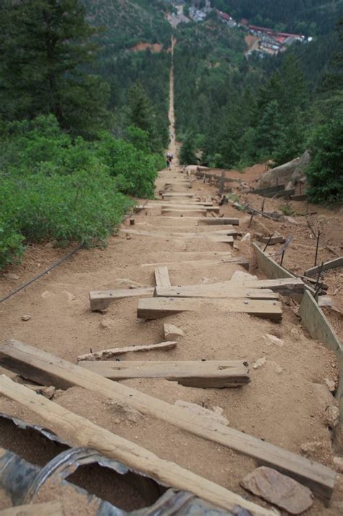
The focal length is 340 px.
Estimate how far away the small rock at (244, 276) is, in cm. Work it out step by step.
Edge pixels: (231, 276), (258, 279)
Real size ~ 34.5 cm
Size in the image = sqrt((258 - 231)**2 + (279 - 276)**2) = 27 px
Distance from the camera = focal length * real size / size in the image = 340 * 34.5 / 27 = 434.4 cm
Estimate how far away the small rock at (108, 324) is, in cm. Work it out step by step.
Edge pixels: (99, 323), (115, 324)
Real size ~ 16.2 cm
Size in the image = sqrt((115 - 99)**2 + (324 - 323)**2) = 16 px
Distance from the camera = focal length * real size / size in the image = 340 * 16.2 / 16 = 344.2 cm
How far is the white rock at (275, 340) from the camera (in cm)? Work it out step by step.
Edge pixels: (264, 335), (284, 344)
Real size ~ 18.6 cm
Size in the image = sqrt((284 - 264)**2 + (344 - 335)**2) = 22 px
Distance from the camera = focal length * real size / size in the image = 340 * 18.6 / 22 = 287.5 cm
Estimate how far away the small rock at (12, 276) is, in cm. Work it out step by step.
Edge pixels: (3, 273), (18, 277)
Real size ~ 21.7 cm
Size in the image = sqrt((18 - 3)**2 + (277 - 273)**2) = 16 px
Distance from the camera = focal length * real size / size in the image = 340 * 21.7 / 16 = 461.1 cm
